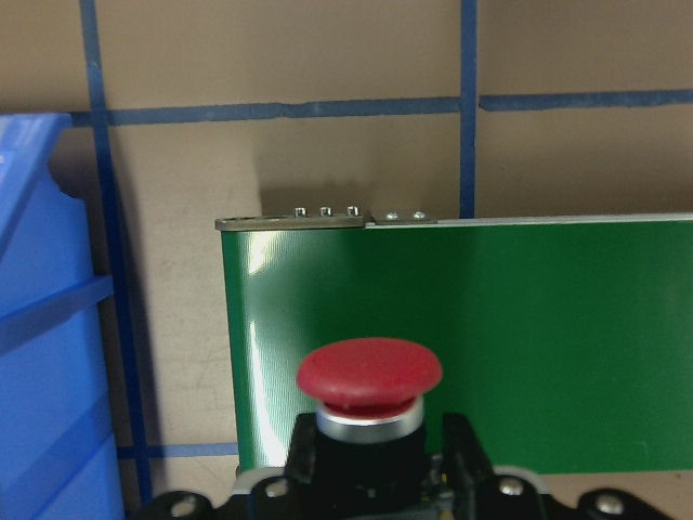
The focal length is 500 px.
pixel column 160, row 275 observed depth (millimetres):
347
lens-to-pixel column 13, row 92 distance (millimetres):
324
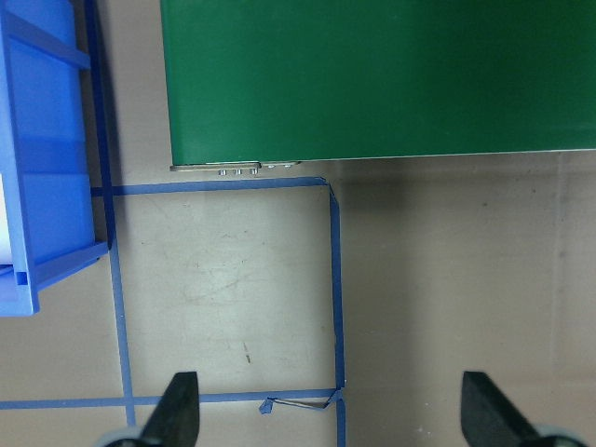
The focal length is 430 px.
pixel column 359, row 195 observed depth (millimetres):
459
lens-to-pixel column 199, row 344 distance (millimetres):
481
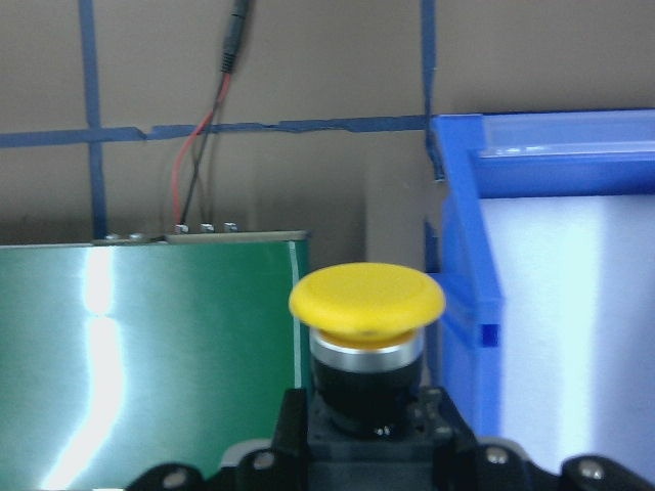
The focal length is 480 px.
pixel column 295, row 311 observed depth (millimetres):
129
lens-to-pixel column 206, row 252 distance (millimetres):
274
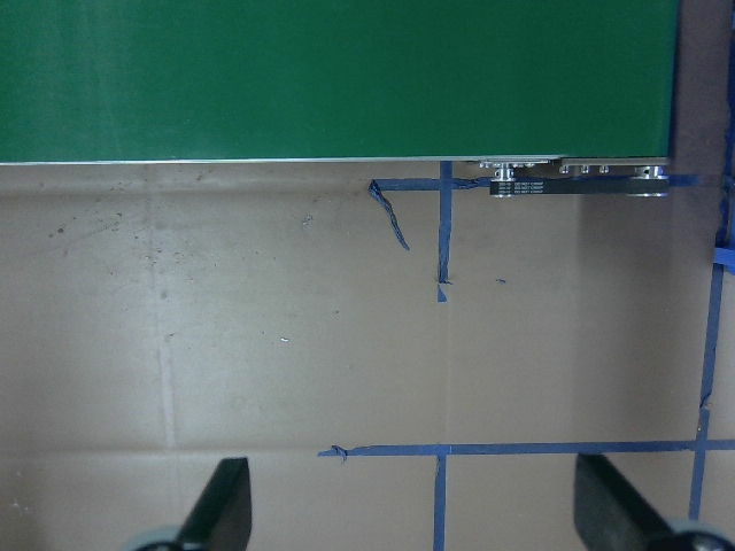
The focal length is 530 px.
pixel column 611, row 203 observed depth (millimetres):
454
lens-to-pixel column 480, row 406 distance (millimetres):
482
